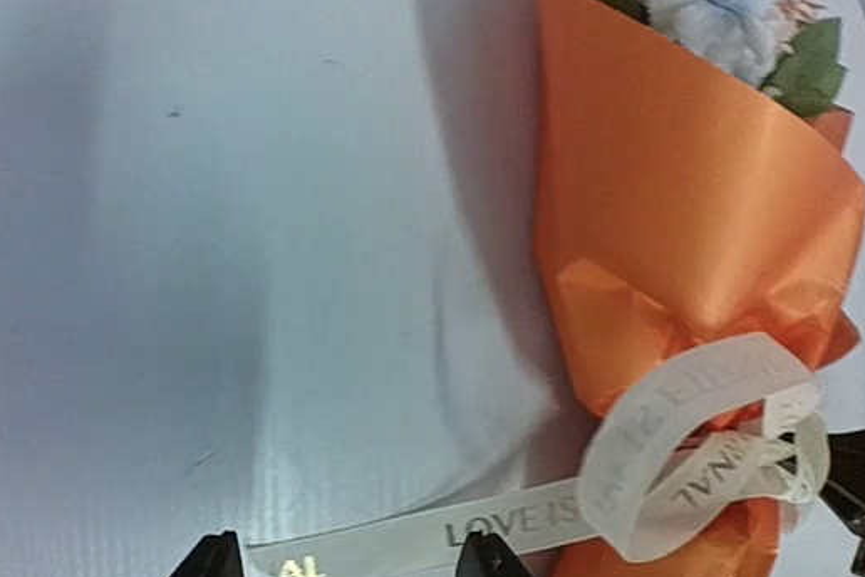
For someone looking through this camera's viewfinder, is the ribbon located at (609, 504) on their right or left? right
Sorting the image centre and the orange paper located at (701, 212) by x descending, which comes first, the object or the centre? the object
